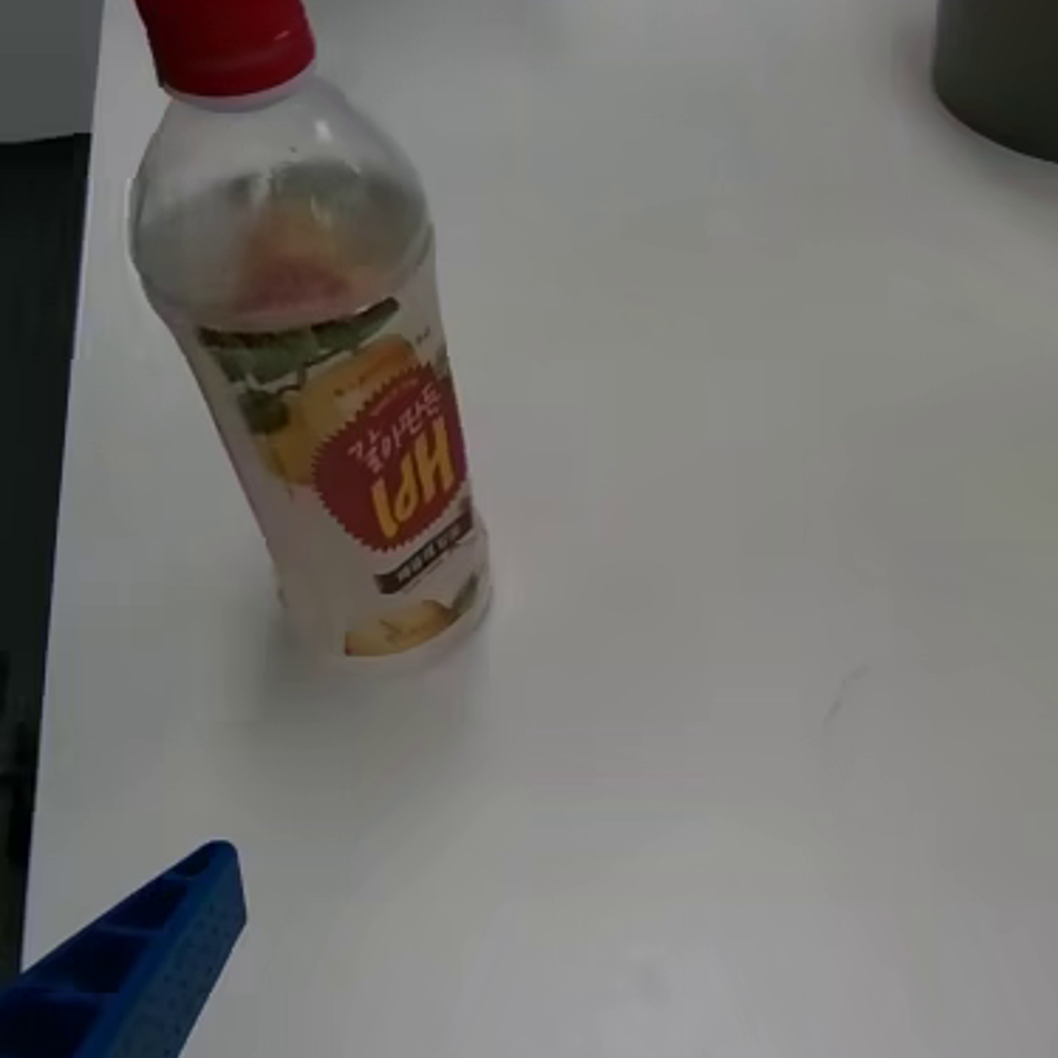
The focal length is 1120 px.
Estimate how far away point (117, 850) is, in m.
0.304
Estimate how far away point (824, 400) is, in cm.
43.1
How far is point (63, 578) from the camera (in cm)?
36.1
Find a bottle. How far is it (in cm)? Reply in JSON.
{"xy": [301, 272], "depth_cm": 23.7}
